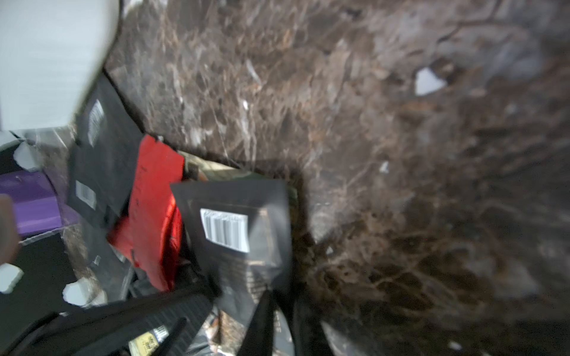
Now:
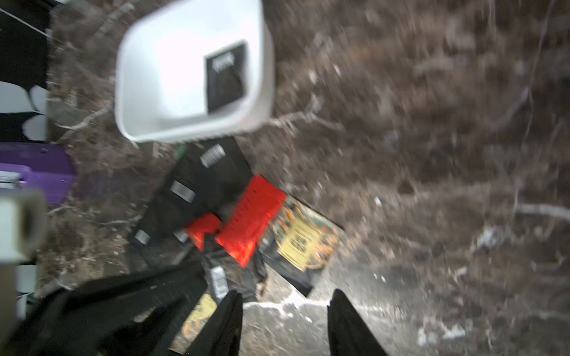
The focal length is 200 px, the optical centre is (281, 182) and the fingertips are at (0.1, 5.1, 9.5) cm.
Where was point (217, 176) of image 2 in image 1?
[106, 157]
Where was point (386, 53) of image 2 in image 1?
out of view
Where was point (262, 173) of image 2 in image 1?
[155, 124]
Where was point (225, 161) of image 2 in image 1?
[106, 125]
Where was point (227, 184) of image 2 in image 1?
[118, 164]
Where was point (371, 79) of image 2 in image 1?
out of view
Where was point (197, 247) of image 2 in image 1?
[136, 269]
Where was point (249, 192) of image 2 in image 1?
[138, 174]
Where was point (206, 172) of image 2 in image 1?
[96, 154]
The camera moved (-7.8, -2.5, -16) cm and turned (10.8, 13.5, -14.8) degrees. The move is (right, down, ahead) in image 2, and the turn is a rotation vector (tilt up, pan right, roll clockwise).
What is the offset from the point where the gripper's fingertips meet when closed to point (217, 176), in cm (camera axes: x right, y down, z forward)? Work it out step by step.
Same point in image 1: (106, 157)
Lens distortion: small
Corrected for the turn = (106, 157) rotated by (-10.8, -13.5, 14.8) degrees = (20, 131)
Parallax in x = 20 − 217 = -197 px
Pixels from centre = 20 − 281 = -261 px
Depth = (focal length × move right − pixels from centre × move ahead) / parallax = (200 × (-7.8) − (-261) × (-16)) / (-197) = (-1560 − 4176) / (-197) = -5736 / (-197) = 29.1 cm
Right of the camera ≈ -9.4 cm
Down from the camera ≈ -0.7 cm
From the fingertips = (right, down, depth) − fingertips = (-9.4, -0.7, 29.1) − (0.1, 5.1, 9.5) = (-9.5, -5.8, 19.6) cm
Between the fingers? no
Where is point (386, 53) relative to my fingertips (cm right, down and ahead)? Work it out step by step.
Same point in image 1: out of view, so can't triangulate
Depth ≈ 22.9 cm
Right of the camera ≈ 12.0 cm
Down from the camera ≈ -13.8 cm
From the fingertips = (right, down, depth) − fingertips = (12.0, -13.8, 22.9) − (0.1, 5.1, 9.5) = (11.9, -18.9, 13.4) cm
Between the fingers? no
